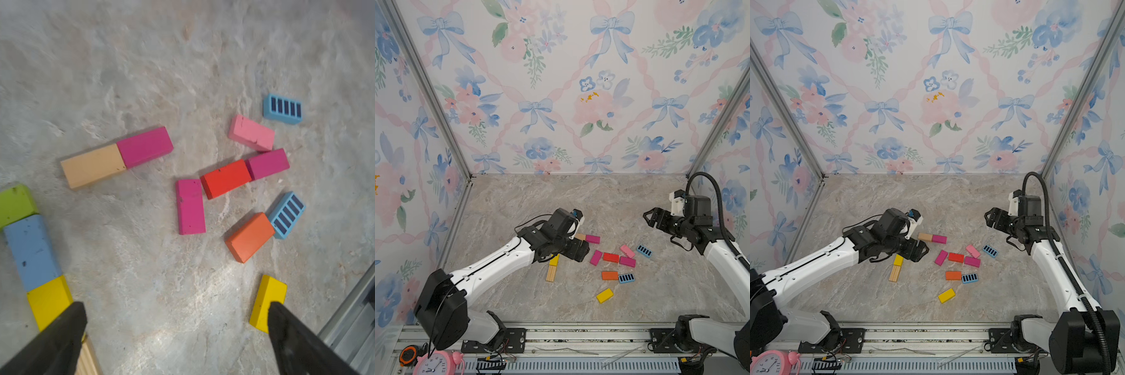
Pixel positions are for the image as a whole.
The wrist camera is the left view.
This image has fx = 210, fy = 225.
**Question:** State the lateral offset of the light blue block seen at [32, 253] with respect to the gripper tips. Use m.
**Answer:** 0.136 to the left

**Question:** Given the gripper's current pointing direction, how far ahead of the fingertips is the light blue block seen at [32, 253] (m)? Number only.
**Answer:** 0.089

